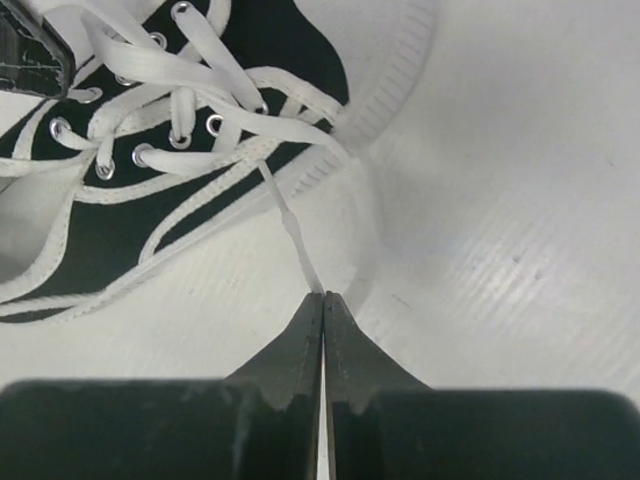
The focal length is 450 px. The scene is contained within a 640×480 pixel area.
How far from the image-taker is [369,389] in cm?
7.2

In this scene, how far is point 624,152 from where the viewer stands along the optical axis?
0.603ft

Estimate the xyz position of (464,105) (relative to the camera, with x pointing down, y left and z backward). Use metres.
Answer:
(-0.058, -0.062, -0.196)

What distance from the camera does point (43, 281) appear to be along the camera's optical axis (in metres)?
0.176

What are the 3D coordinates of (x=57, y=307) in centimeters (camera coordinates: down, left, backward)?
(2.9, 11.4, -19.6)

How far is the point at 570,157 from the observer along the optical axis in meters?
0.189

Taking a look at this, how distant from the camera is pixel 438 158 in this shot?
201 mm

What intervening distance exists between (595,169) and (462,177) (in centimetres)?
5.4

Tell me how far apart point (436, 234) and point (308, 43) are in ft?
0.321

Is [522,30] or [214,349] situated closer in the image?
[522,30]

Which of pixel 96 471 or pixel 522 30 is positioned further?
pixel 522 30

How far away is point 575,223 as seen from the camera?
0.629 feet

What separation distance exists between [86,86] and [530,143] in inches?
6.86

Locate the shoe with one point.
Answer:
(117, 228)

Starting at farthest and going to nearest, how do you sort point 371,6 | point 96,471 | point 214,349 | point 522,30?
point 214,349 → point 522,30 → point 371,6 → point 96,471

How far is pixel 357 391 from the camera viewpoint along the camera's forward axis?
0.073 meters

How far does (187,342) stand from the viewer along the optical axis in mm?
244

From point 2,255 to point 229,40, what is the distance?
5.98 inches
